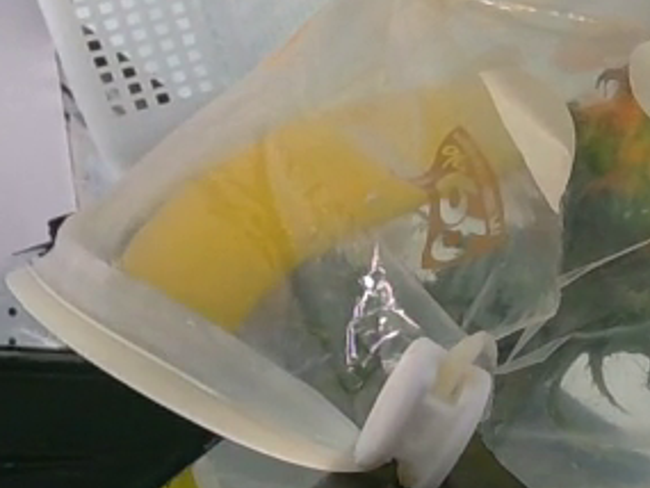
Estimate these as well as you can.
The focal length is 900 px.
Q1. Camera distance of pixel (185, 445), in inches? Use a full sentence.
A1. The estimated depth of pixel (185, 445) from the camera is 8.2 in.

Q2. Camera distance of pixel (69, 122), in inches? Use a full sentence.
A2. The estimated depth of pixel (69, 122) from the camera is 36.5 in.

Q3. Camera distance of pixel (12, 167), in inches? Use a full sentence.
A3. The estimated depth of pixel (12, 167) from the camera is 36.4 in.

